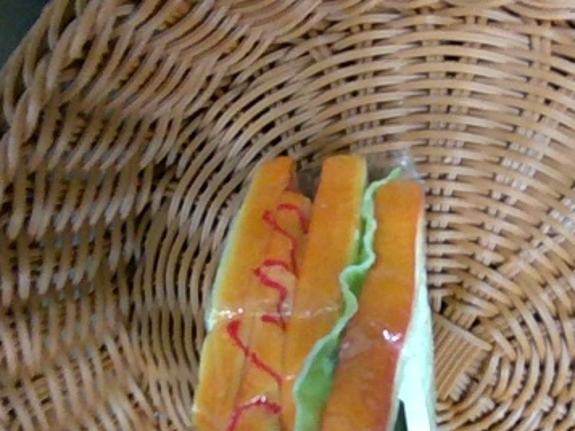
- Is the triangular pale-bread sandwich seen at (311, 369) more distant from the camera than 0.056 metres? Yes or no?
- Yes.
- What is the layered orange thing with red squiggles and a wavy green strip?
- A plastic-wrapped sandwich
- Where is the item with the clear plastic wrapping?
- It is inside the woven wicker basket.
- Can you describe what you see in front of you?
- I see a woven tan wicker basket filling most of the view. Inside it is a sandwich in clear plastic, with orange layers, a wavy green strip like lettuce and red squiggles. The sandwich runs off the bottom edge of my view.
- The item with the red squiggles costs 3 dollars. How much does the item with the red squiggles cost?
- It costs 3 dollars.
